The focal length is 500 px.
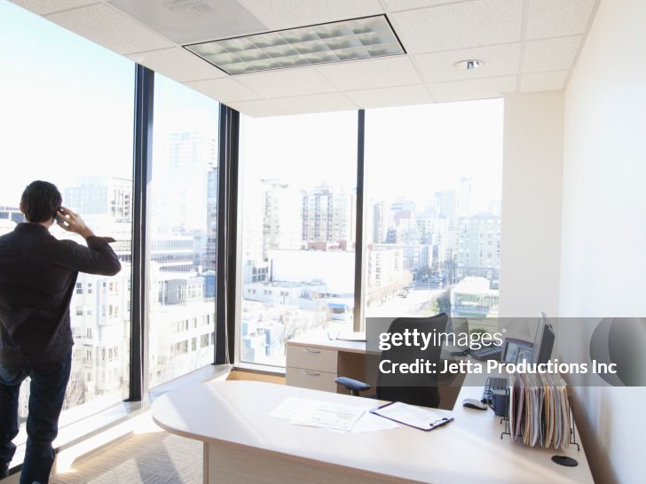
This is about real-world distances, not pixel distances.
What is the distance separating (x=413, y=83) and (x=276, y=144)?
1.69 m

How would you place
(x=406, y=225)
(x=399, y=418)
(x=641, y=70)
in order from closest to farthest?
(x=641, y=70) → (x=399, y=418) → (x=406, y=225)

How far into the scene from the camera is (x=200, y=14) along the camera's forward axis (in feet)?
8.36

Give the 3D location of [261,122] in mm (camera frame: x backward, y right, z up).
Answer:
(-4994, -630, 1200)

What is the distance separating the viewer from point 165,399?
88.4 inches

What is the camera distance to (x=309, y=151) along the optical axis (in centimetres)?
485

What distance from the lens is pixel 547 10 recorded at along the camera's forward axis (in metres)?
2.53

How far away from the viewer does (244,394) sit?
2363 millimetres

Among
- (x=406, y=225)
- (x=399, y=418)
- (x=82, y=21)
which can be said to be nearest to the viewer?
(x=399, y=418)

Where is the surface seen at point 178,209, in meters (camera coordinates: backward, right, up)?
(-4.18, -1.24, 0.28)

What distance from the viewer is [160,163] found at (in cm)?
394

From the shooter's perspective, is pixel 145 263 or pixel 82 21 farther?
pixel 145 263

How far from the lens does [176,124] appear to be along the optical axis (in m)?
4.13

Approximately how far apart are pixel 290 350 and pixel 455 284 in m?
1.51

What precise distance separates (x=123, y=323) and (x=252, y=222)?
1874 mm

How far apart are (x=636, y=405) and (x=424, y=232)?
293cm

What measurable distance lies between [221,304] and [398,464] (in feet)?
11.2

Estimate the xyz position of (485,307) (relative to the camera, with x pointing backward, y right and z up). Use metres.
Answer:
(-4.20, 1.32, -0.54)

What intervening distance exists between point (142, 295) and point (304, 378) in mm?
1438

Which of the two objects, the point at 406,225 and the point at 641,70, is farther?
the point at 406,225

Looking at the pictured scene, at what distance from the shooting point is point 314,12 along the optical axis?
2.53 metres

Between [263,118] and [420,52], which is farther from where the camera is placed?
[263,118]

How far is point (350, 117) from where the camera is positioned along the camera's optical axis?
4.72 m
